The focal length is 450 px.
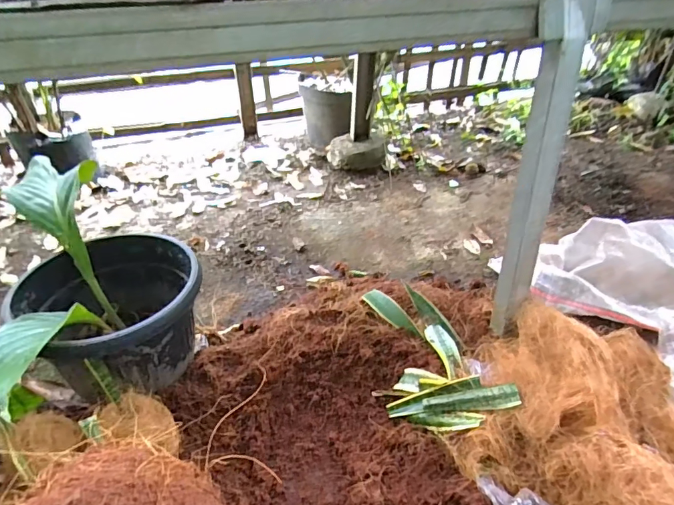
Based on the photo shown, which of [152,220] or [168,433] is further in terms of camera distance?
[152,220]

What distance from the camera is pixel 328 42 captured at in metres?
1.831

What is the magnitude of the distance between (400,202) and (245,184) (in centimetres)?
57.6

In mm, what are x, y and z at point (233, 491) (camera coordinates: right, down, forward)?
(-176, 407, 768)

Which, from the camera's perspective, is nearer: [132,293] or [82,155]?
[132,293]

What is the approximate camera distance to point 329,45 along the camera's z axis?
6.033 ft

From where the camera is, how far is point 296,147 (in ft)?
6.437

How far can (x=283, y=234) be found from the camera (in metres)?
1.413

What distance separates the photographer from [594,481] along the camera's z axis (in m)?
0.664

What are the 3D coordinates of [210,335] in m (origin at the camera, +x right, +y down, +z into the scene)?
(-0.296, 0.194, 1.057)

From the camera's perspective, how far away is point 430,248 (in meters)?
1.349

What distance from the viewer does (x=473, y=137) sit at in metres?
2.025

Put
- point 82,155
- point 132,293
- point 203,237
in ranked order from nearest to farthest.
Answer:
point 132,293
point 203,237
point 82,155

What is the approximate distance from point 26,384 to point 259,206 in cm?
85.4

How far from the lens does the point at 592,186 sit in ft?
5.125

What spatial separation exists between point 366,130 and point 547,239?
75.1 cm

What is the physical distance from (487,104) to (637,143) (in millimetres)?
702

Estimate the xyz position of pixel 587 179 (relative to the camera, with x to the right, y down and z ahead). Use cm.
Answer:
(89.6, -26.2, 162.1)

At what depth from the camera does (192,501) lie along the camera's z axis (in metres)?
0.252

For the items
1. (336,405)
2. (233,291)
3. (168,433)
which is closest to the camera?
(168,433)

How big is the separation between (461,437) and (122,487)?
2.079 feet

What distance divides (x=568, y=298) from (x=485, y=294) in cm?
19.1

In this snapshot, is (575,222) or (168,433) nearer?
(168,433)
